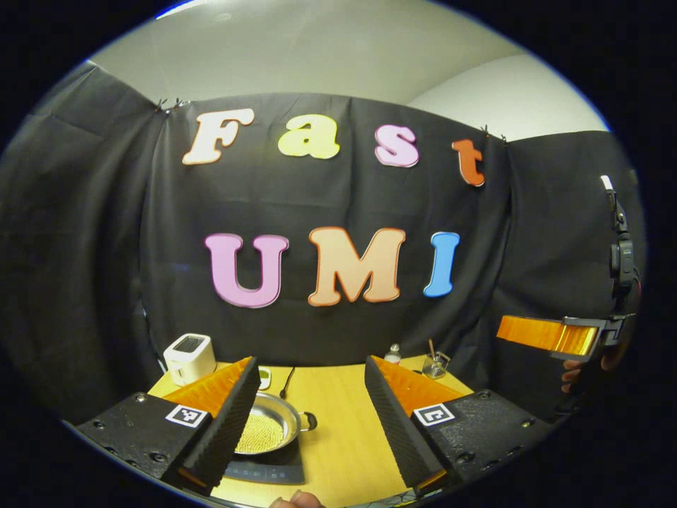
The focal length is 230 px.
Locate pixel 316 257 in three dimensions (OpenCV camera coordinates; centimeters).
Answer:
(-7.3, 1.5, 74.3)

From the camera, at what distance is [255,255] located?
28.34 inches

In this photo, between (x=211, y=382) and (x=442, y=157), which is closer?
(x=211, y=382)

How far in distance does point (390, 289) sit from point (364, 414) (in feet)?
1.618

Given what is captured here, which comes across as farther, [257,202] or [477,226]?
[477,226]

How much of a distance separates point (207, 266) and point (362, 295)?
56.5 centimetres

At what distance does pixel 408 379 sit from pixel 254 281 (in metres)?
0.706

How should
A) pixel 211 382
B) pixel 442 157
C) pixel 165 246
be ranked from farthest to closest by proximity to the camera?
pixel 442 157
pixel 165 246
pixel 211 382

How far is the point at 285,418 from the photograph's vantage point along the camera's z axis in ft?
1.399

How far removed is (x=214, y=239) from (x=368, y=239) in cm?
52.9

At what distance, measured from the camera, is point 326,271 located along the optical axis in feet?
2.425

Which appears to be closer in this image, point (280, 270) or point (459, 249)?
point (280, 270)

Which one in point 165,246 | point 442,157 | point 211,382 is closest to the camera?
point 211,382

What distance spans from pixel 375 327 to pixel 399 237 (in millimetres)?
388

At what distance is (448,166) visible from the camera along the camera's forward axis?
2.508 ft

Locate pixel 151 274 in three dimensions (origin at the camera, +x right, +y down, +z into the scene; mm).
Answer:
(-740, 89, 667)

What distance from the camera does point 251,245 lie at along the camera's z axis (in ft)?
2.343

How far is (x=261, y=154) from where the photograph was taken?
691mm

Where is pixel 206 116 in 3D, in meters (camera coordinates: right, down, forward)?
(-0.520, -0.666, 0.650)

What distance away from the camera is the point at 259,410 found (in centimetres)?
45.3

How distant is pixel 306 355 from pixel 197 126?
3.832 ft

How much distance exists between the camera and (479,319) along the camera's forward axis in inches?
35.26

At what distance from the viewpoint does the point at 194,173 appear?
0.664 m
